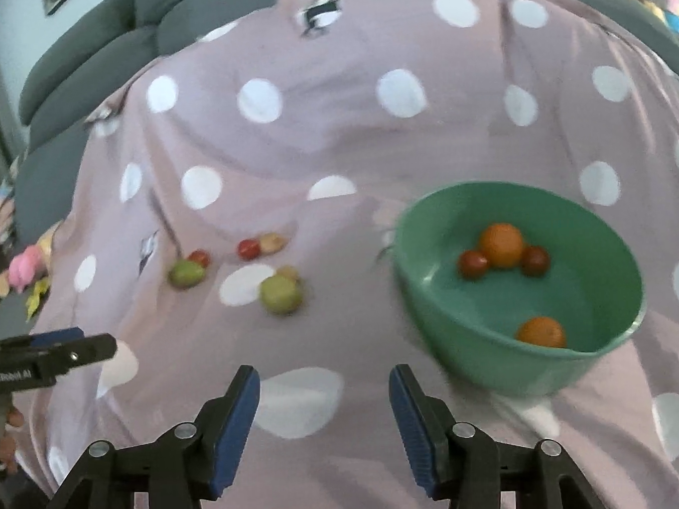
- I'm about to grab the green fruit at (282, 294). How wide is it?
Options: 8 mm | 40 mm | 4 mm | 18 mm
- 40 mm
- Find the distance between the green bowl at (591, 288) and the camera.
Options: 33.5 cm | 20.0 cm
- 20.0 cm
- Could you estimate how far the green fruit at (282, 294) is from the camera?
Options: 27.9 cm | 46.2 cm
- 27.9 cm
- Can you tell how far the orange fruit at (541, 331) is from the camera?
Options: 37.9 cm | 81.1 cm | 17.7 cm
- 17.7 cm
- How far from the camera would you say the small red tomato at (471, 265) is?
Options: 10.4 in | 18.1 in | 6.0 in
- 10.4 in
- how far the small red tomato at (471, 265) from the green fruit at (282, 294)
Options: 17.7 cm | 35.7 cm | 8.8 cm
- 17.7 cm
